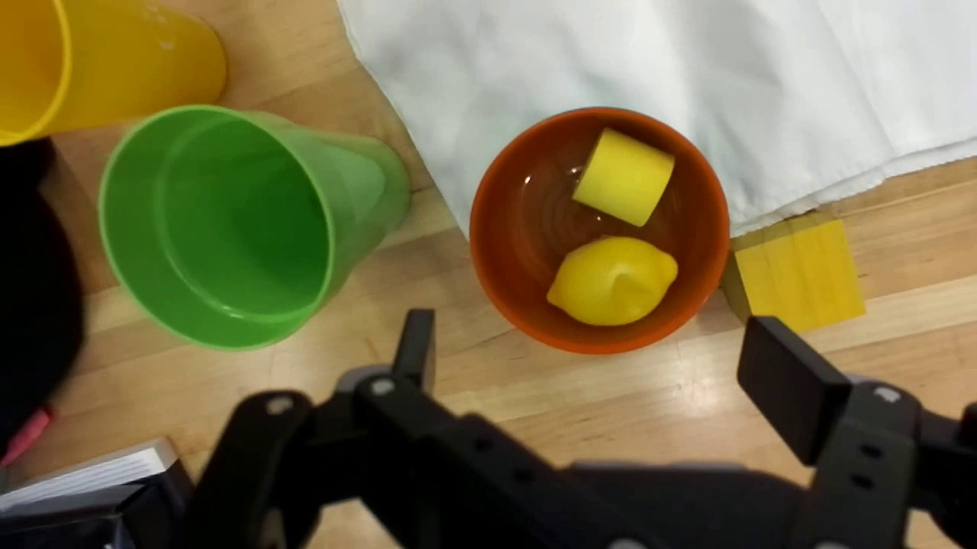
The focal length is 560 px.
Query: Which is at a greater distance from the camera, the yellow block at x=788, y=277 or the yellow cup at x=107, y=59?
Result: the yellow block
Query: Teleop here, how wide is the yellow cylinder at x=629, y=168 so I can set the jaws? Roughly is fine.
Result: about 4 centimeters
Query: How wide must the gripper open to fit around the plump lemon at x=615, y=275? Roughly is fine.
Result: about 5 centimeters
Query: Calculate the distance from the yellow cylinder at x=629, y=168 to the plump lemon at x=615, y=275. Roughly is fine.
Result: about 5 centimeters
Query: Based on this photo, what's the distance between the yellow cup at x=107, y=59 and the yellow block at x=788, y=277? Roughly is fine.
Result: about 32 centimeters
Query: How far is the yellow cylinder at x=629, y=168 from where the picture was taken? Roughly is fine.
Result: about 25 centimeters
